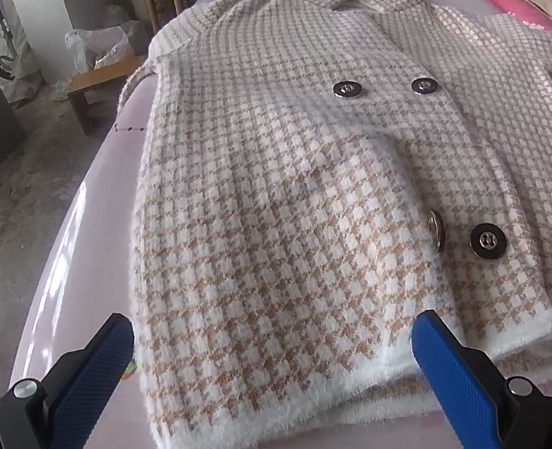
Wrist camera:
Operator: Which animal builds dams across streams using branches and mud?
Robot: Beavers build dams across streams using branches and mud.
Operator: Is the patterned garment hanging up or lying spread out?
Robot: Lying spread out
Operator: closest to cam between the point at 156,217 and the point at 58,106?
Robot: the point at 156,217
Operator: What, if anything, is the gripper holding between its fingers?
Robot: Nothing
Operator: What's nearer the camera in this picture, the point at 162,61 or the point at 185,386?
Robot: I'd say the point at 185,386.
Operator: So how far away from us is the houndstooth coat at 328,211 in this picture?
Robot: Roughly 215 millimeters.
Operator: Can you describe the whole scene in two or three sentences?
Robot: A fuzzy white and tan houndstooth garment with dark round buttons is spread out on a pale pink surface. Two blue-padded gripper fingers reach in from the bottom corners. In the background on the left there is a grey floor, a small wooden piece of furniture and a whitish plastic bag.
